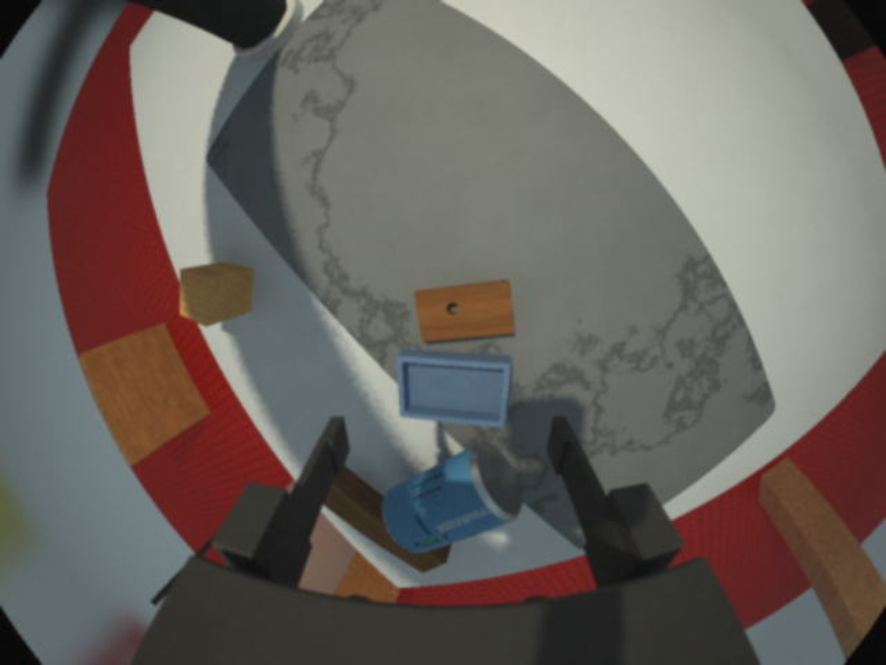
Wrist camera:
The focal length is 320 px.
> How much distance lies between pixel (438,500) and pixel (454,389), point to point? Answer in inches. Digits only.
3.7
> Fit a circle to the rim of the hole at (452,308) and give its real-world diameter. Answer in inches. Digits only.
0.4
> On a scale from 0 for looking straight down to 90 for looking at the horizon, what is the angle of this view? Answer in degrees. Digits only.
20
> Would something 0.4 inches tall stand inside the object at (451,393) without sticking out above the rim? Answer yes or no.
yes
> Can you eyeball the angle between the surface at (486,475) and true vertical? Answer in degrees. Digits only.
1
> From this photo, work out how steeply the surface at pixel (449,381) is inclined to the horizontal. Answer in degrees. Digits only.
0
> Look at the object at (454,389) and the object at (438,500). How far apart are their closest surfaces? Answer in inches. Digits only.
0.7
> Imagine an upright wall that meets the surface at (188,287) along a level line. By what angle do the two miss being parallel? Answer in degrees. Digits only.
90
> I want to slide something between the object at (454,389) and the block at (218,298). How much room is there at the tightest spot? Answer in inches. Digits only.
6.9
